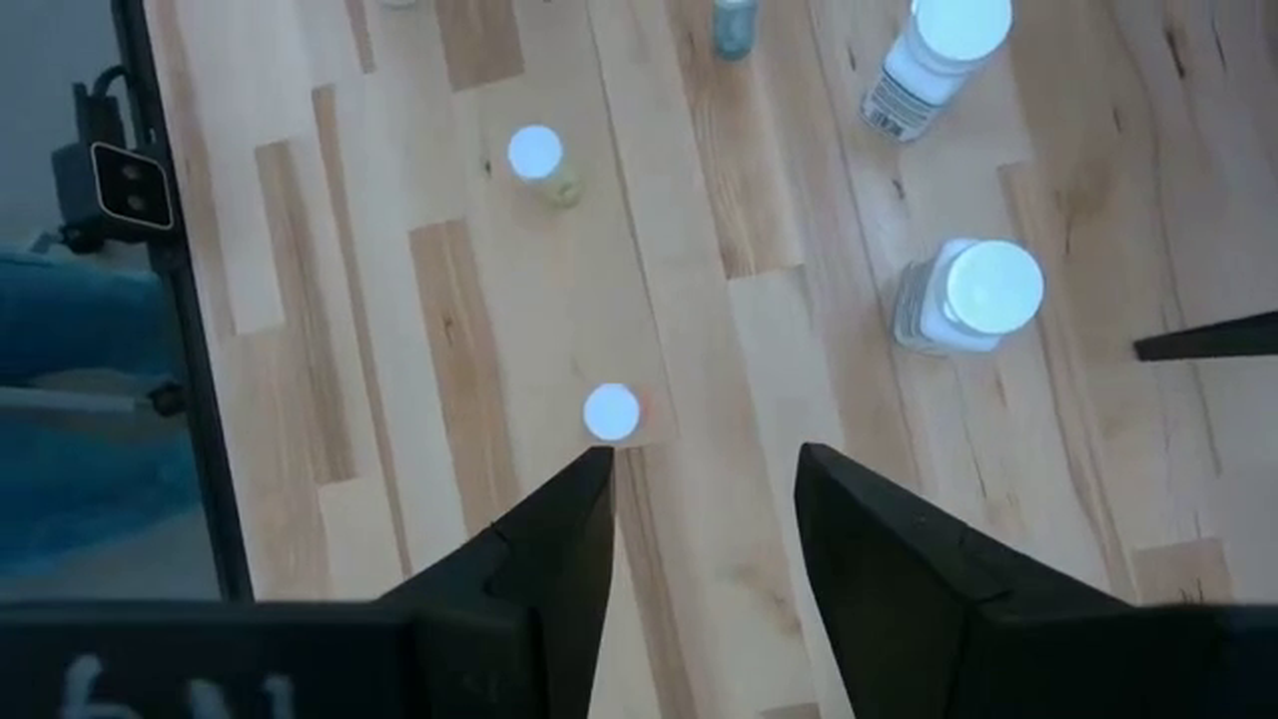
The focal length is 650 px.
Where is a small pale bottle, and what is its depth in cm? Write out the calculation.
Pixel: (544, 170)
Edges: (520, 179), (565, 158)
Apparent size = sqrt((565 - 520)^2 + (179 - 158)^2) = 50 px
Real size ≈ 2.4 cm
Distance from the camera = focal length * real size / apparent size = 650 * 2.4 / 50 = 31.2 cm
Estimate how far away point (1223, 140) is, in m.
0.34
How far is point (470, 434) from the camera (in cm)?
38.0
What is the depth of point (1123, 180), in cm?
34.2
